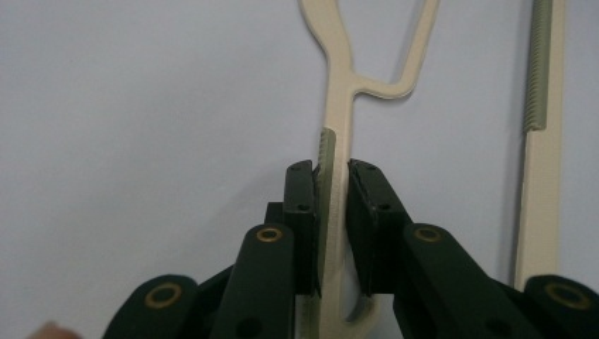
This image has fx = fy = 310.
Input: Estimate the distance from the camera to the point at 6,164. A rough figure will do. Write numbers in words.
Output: Four inches.
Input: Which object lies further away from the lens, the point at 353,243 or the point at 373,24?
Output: The point at 373,24.
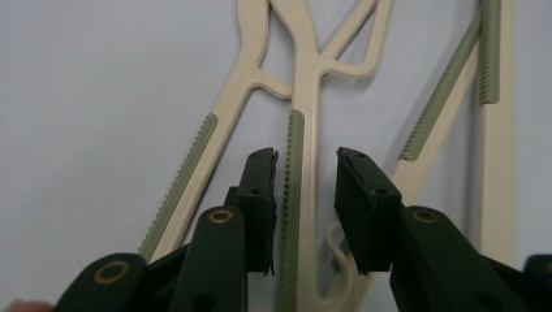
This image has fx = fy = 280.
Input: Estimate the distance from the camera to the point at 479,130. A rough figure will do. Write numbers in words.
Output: Five inches.
